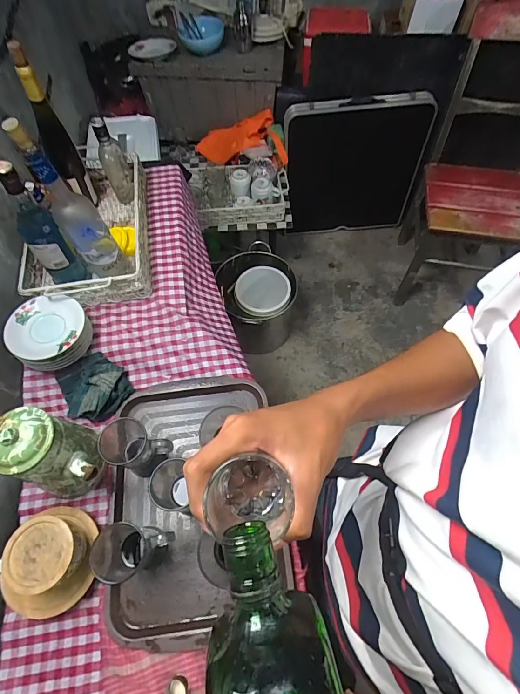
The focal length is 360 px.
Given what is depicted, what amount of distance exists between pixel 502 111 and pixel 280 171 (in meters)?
0.938

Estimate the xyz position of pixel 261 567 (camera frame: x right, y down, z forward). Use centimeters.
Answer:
(0.1, 11.7, 19.1)

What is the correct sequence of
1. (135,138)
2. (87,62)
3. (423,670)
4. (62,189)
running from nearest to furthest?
1. (423,670)
2. (62,189)
3. (135,138)
4. (87,62)

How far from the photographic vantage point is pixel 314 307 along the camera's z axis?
67.77 inches

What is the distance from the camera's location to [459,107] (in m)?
1.401

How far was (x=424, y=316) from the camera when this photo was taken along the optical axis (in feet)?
5.601

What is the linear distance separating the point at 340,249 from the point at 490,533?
5.907ft

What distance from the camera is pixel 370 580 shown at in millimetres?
387

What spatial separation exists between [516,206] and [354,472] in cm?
144.0

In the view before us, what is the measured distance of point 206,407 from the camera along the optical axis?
29.00 inches

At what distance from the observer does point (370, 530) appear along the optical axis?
1.329 feet

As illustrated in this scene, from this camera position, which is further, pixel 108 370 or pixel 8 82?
pixel 8 82

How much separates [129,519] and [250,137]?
1440 millimetres

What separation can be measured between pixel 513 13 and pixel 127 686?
2.031 metres

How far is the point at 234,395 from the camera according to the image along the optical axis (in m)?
0.746

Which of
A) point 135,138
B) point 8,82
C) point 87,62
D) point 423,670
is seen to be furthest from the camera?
point 87,62

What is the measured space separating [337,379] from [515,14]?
139.6cm

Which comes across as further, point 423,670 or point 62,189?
point 62,189

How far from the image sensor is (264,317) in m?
1.347

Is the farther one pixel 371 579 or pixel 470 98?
pixel 470 98

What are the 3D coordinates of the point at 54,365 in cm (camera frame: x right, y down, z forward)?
(-40.9, 3.6, 71.5)

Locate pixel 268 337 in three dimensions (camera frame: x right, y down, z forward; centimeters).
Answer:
(4.0, -4.1, 160.5)

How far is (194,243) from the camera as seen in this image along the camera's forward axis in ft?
3.160
